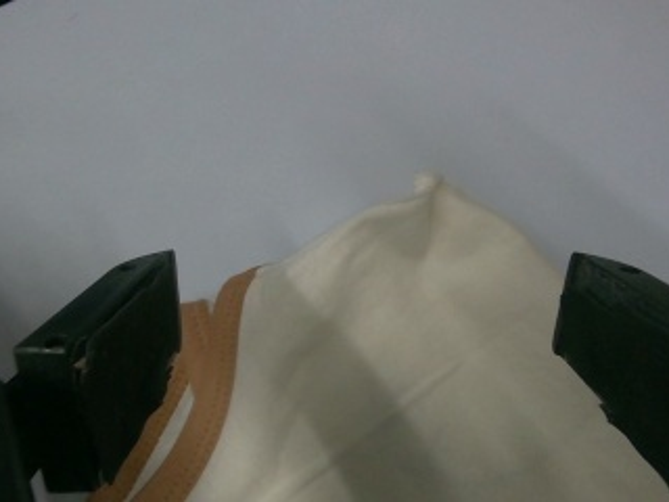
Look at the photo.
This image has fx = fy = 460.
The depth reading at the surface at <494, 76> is 0.191 m.
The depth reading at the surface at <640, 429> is 0.072 m.
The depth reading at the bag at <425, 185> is 0.169 m.
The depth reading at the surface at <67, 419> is 0.061 m.
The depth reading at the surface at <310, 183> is 0.177 m.
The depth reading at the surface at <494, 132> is 0.177 m.
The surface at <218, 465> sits 0.132 m from the camera.
